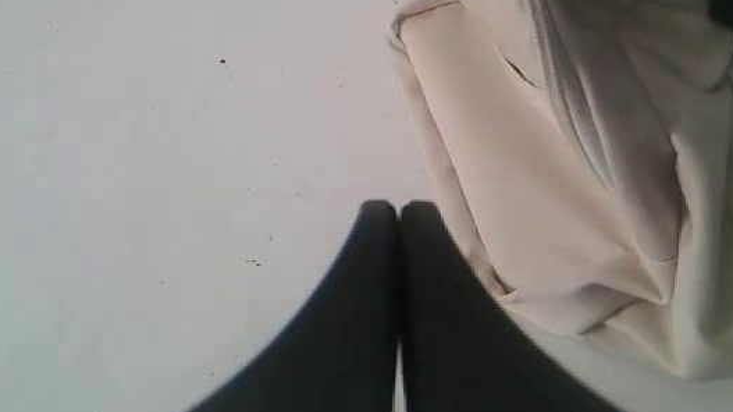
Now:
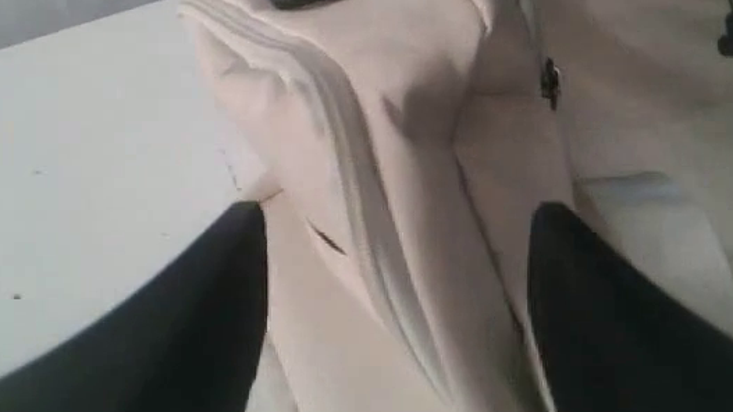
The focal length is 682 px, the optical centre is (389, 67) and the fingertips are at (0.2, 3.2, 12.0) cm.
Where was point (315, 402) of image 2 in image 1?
[473, 170]
